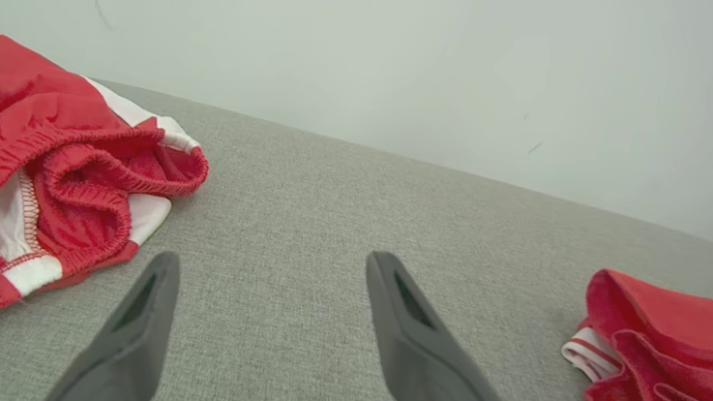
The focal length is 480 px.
30 in: is the spot at (371, 125) farther than that from the camera?
[1] Yes
[2] No
=> [2] No
The spot at (530, 94) vs the spot at (326, 286): is the first one nearer the camera?
[1] Yes
[2] No
=> [2] No
Out of the spot at (282, 80) and the spot at (127, 366), which is closer in?
[1] the spot at (127, 366)
[2] the spot at (282, 80)
=> [1] the spot at (127, 366)
If you stretched a string from the spot at (530, 94) straight to the spot at (247, 50), how long would it be?
[1] 7 in
[2] 3 in
[3] 14 in
[4] 1 in
=> [3] 14 in
So how far away from us is the spot at (247, 50) in this picture?
[1] 47 in
[2] 22 in
=> [2] 22 in
